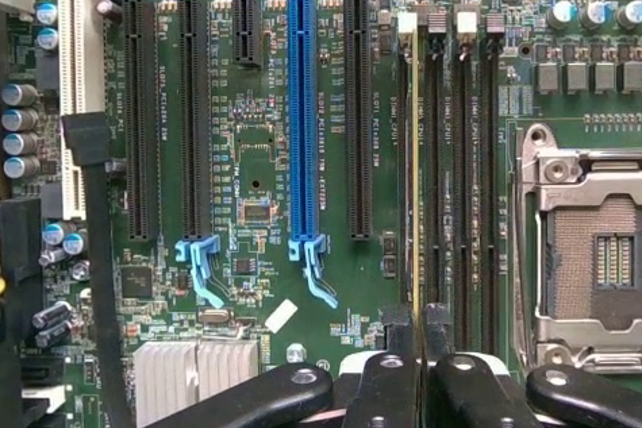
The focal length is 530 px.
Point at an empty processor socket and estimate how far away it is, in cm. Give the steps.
Pixel: (612, 269)
Opposite edges: (616, 149), (616, 373)
Span in pixels = 373 - 149 = 224 px
Real span ≈ 8.4 cm
Distance = focal length · real span / span in pixels = 530 · 8.4 / 224 = 19.9 cm
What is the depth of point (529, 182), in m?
0.199
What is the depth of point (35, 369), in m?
0.202
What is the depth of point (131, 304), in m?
0.205
